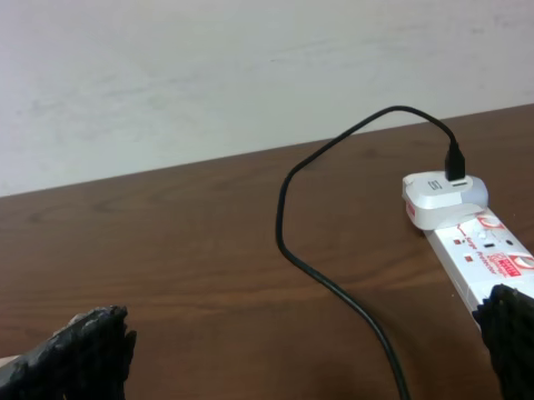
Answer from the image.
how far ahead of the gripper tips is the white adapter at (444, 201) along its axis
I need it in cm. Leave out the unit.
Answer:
22.4
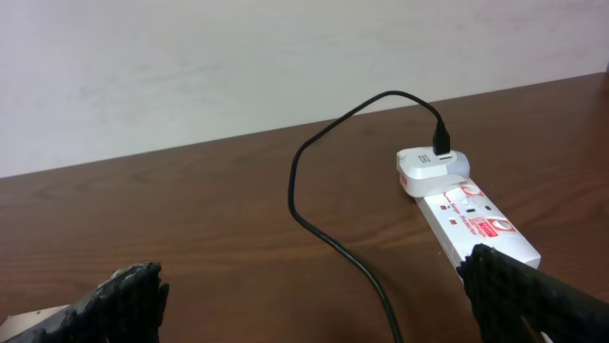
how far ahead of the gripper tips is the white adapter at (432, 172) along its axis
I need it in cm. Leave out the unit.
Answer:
22.4
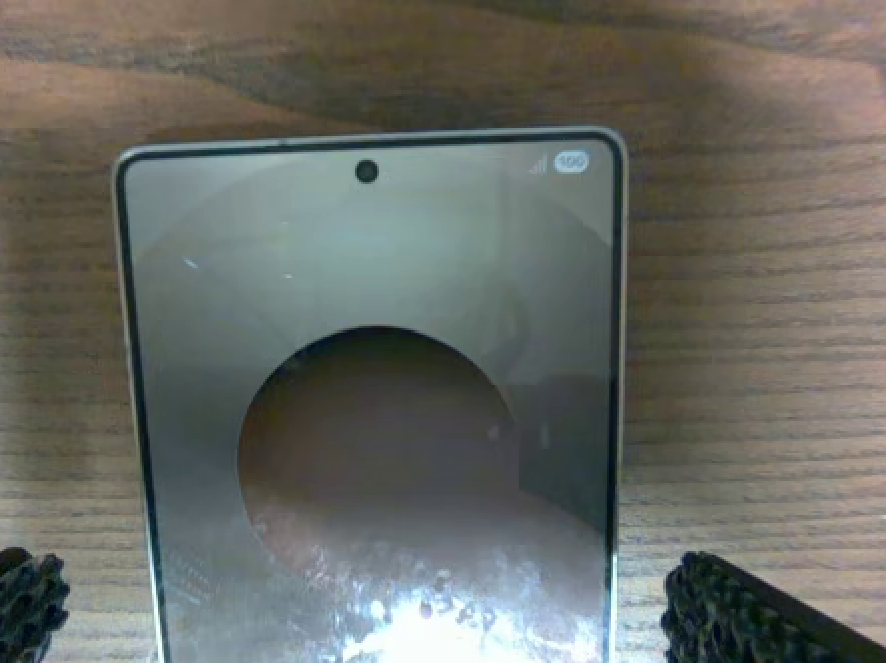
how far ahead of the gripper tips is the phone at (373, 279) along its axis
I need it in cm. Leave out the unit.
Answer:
2.0
